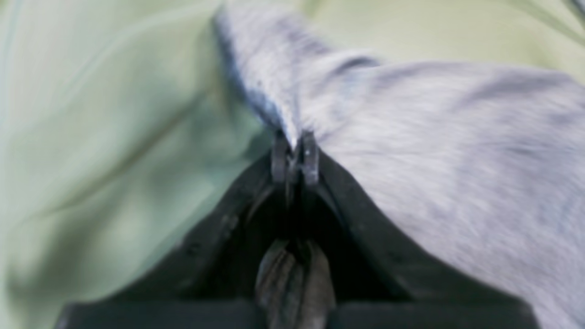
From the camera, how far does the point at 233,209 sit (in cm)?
7.5

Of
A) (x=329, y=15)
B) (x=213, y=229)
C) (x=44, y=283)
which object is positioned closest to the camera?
(x=213, y=229)

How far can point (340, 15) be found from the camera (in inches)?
6.15

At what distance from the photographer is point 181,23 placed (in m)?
0.129

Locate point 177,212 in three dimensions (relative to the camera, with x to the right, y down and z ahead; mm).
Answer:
(-55, 21, 113)

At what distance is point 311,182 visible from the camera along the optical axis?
3.42 inches

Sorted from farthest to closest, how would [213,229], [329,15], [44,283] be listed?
[329,15] → [44,283] → [213,229]

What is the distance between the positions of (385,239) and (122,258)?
0.356ft

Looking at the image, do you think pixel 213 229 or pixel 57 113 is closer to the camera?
pixel 213 229

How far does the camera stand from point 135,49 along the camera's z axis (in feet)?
0.397

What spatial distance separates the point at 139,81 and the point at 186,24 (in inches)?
1.56

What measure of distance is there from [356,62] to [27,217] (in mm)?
173

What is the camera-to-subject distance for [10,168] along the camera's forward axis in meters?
0.102

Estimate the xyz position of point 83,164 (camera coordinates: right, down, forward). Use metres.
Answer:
(-0.094, -0.001, 0.108)

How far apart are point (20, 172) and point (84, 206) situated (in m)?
0.030

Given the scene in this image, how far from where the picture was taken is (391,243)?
6.1 cm

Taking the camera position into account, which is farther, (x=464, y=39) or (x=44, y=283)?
(x=464, y=39)

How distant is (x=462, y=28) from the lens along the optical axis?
0.177 metres

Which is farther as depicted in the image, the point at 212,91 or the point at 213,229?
the point at 212,91

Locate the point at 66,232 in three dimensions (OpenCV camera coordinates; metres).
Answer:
(-0.097, 0.028, 0.103)

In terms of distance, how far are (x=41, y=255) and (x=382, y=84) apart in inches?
7.21

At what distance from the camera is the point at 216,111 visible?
0.409ft

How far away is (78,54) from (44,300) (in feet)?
0.355
